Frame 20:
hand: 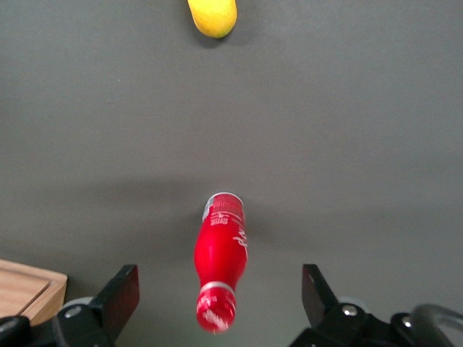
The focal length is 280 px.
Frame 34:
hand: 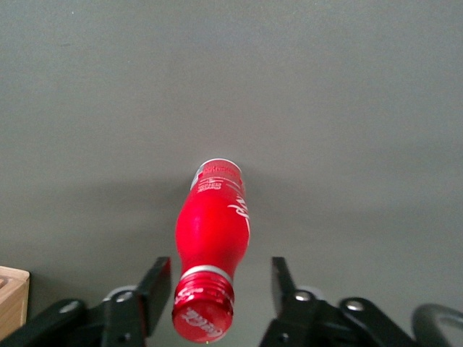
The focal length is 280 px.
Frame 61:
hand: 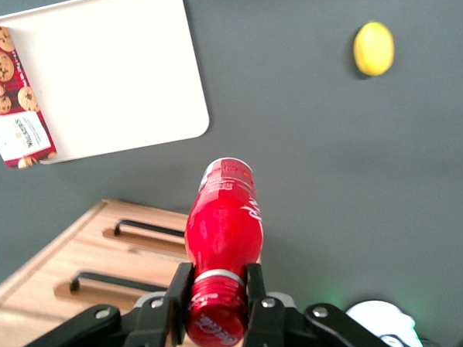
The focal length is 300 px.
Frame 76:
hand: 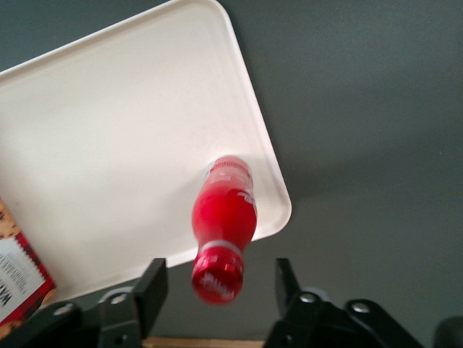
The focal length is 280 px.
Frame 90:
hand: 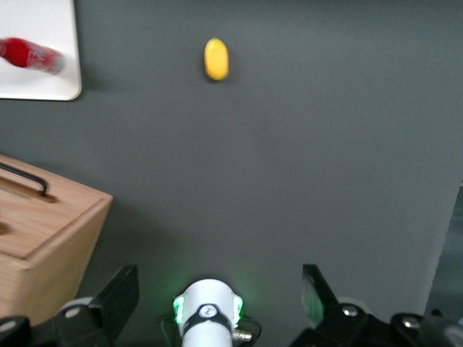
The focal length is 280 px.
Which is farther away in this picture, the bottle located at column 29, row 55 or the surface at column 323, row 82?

The surface at column 323, row 82

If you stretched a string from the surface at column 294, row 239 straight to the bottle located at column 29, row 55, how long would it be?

70.7 cm

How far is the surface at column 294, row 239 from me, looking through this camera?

75.3 cm

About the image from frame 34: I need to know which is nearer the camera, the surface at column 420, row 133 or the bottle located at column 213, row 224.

The bottle located at column 213, row 224

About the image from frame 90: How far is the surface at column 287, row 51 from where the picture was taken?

64.3 cm

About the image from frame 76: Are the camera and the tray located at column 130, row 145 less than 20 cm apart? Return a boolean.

False

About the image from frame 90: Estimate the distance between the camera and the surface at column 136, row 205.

68.8 cm

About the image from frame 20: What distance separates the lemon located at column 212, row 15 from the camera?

26.8 cm

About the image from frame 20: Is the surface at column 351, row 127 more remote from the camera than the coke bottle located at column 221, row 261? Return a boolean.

True

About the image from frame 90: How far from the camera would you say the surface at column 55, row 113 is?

62.2 cm

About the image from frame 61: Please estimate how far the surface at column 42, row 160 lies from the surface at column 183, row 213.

30.2 cm

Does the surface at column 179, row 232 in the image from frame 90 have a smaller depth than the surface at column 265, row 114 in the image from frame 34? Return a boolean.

False

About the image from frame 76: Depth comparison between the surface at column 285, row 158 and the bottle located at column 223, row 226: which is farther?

The surface at column 285, row 158

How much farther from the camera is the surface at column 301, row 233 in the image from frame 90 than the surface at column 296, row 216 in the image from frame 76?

41.5 cm

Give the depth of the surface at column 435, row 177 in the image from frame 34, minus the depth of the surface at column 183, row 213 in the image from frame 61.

-33.2 cm

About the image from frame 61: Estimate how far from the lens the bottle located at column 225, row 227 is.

16.0 cm

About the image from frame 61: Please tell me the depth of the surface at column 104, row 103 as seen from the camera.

56.2 cm

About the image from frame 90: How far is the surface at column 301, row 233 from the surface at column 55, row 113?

66.8 cm

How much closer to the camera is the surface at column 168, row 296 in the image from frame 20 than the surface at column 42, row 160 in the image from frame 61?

21.3 cm

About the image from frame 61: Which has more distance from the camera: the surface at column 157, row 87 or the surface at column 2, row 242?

The surface at column 2, row 242

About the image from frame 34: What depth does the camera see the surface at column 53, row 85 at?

25.9 cm

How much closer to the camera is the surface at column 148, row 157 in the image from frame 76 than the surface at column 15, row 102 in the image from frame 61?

20.9 cm

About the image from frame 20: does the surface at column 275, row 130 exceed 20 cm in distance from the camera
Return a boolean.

True

